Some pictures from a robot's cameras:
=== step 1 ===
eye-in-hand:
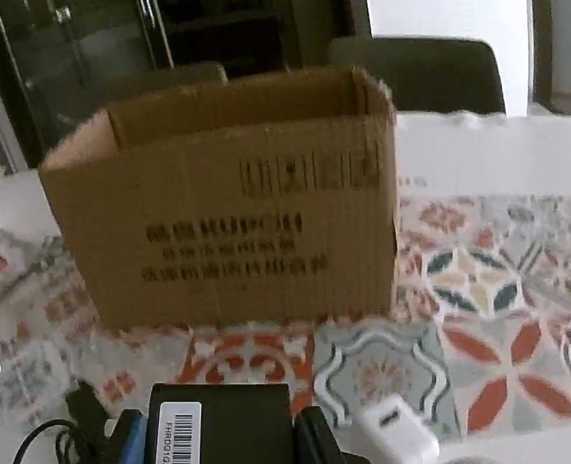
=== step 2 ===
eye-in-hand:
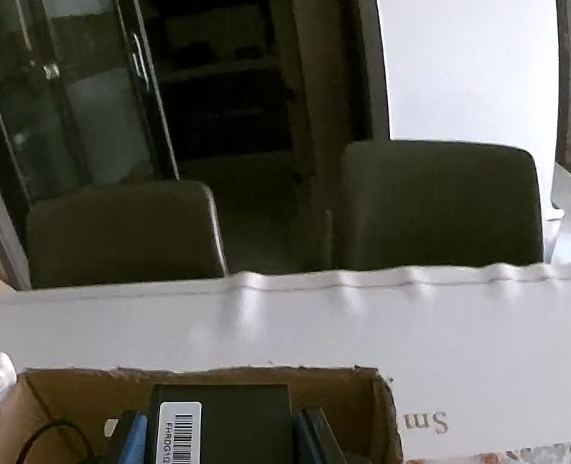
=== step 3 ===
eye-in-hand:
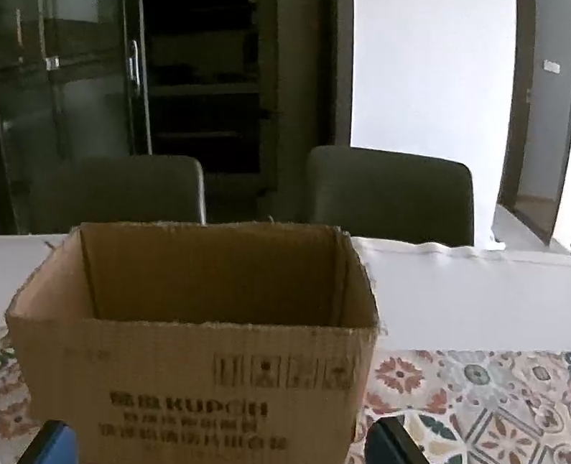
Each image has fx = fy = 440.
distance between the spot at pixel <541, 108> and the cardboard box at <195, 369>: 383.6 cm
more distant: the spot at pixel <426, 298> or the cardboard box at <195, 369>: the spot at pixel <426, 298>
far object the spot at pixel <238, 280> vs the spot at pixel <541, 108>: the spot at pixel <541, 108>
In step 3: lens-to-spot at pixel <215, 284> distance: 38.3 cm
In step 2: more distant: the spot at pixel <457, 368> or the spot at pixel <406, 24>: the spot at pixel <406, 24>
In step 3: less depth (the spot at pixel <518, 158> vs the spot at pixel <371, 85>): the spot at pixel <371, 85>
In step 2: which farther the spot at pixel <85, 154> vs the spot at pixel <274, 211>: the spot at pixel <274, 211>
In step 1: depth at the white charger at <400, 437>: 18.8 cm
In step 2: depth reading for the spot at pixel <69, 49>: 132.9 cm
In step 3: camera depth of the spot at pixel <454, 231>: 87.8 cm
